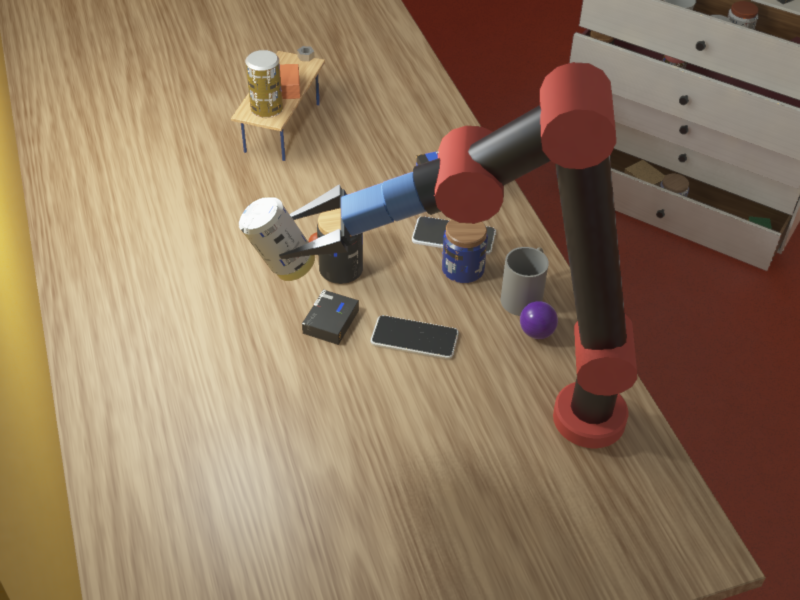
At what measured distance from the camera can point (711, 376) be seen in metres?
3.023

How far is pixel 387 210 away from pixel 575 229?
255mm

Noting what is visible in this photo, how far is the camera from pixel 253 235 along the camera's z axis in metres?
1.471

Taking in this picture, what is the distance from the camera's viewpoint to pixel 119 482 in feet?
5.477

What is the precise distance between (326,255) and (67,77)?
0.895 meters

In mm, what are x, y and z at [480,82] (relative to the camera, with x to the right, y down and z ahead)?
(301, -815, 3991)

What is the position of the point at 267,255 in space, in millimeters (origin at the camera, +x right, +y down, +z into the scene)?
(-187, -63, 1501)

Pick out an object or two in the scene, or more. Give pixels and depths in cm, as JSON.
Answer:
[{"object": "can", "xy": [264, 84], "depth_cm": 208.9}, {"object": "jar", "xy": [275, 238], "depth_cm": 147.8}]

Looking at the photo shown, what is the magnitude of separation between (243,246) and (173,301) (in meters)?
0.185

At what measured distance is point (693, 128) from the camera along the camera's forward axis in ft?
10.352

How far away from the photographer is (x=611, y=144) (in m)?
1.296

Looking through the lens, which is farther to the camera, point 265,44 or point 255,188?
point 265,44

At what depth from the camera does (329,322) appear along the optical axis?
1871mm

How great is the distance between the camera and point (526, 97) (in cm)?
393.1

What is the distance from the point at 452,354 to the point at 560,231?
5.459 feet

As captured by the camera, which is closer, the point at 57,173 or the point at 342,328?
the point at 342,328

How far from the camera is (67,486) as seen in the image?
65.46 inches

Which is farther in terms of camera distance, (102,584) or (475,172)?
(102,584)
